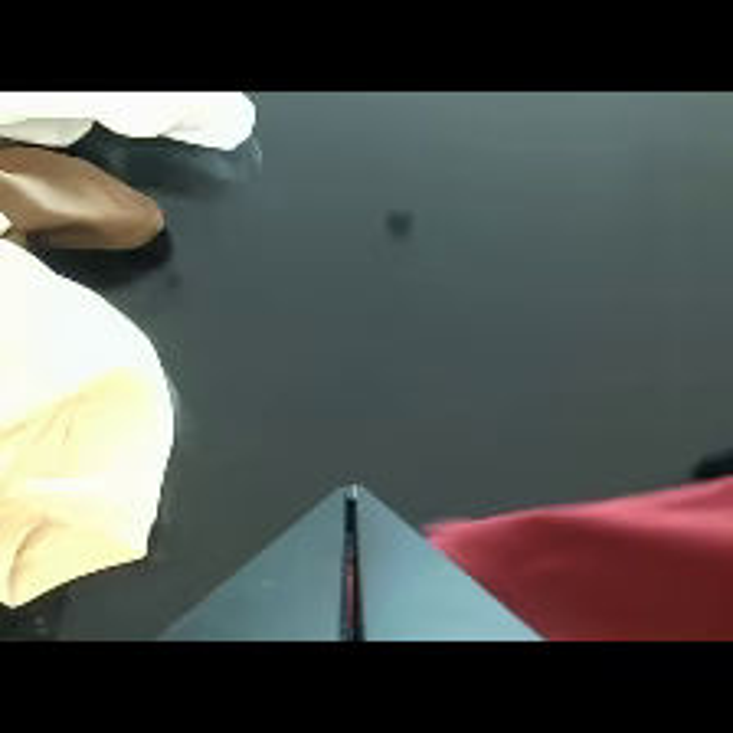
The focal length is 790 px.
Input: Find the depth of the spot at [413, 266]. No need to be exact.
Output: 52 centimeters, roughly.
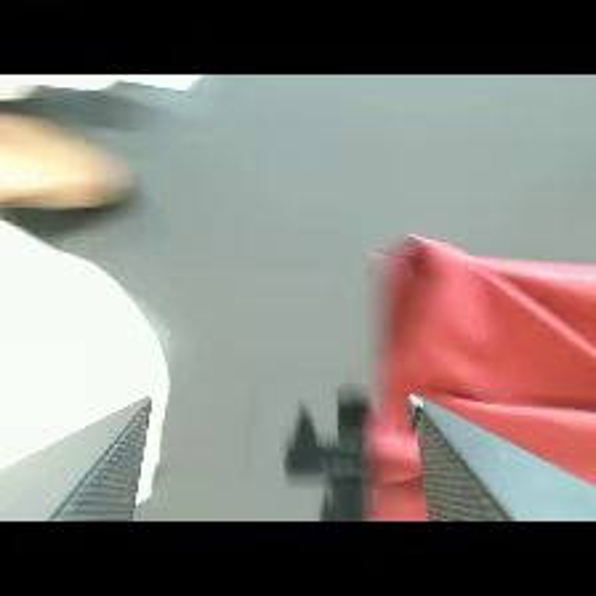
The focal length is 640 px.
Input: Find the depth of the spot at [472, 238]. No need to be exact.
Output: 41 centimeters, roughly.
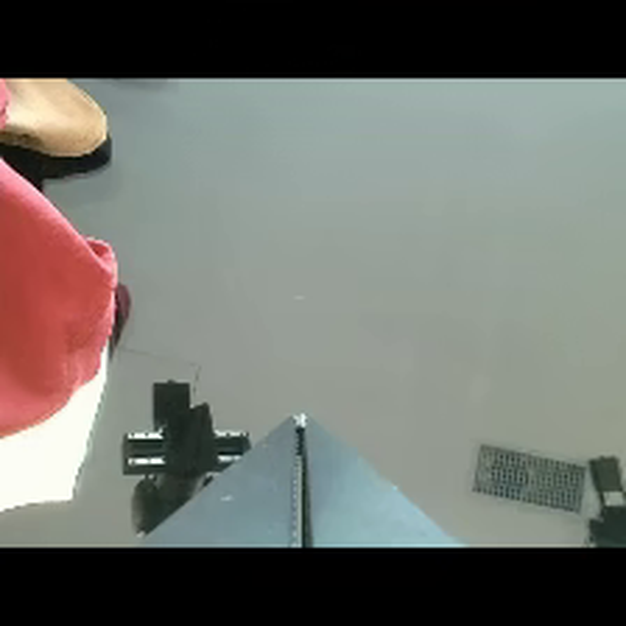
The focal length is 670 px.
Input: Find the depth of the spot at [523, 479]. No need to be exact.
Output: 44 centimeters, roughly.
